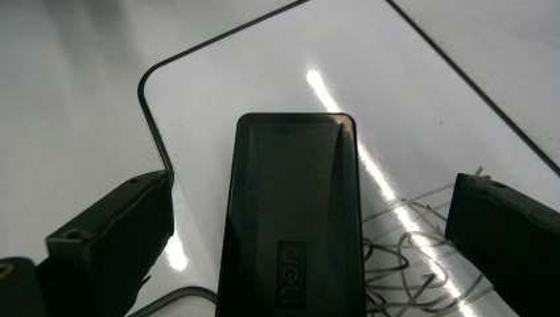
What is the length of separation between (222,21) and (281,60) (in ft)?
0.174

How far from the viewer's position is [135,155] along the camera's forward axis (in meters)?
0.154

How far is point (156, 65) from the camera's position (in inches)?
6.85

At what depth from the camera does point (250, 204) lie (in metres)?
0.107

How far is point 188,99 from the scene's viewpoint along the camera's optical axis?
162mm

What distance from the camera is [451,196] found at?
0.429 ft

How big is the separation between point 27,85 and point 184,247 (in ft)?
0.501

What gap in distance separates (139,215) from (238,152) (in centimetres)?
5.1

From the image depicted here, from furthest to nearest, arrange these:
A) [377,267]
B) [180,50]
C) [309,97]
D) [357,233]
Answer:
1. [180,50]
2. [309,97]
3. [377,267]
4. [357,233]

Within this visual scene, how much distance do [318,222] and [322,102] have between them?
75 mm

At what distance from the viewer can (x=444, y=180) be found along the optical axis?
13.3cm

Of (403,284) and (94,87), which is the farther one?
(94,87)

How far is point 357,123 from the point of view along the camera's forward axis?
0.486ft

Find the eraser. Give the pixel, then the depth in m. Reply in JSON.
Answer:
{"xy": [295, 218], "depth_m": 0.103}

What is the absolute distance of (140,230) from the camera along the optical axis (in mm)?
70

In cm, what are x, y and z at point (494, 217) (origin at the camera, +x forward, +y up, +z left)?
(7.2, -1.5, -5.4)

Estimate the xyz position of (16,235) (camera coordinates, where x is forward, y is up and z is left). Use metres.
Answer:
(0.143, -0.039, 0.132)

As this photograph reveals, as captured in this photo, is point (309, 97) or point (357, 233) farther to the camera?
point (309, 97)
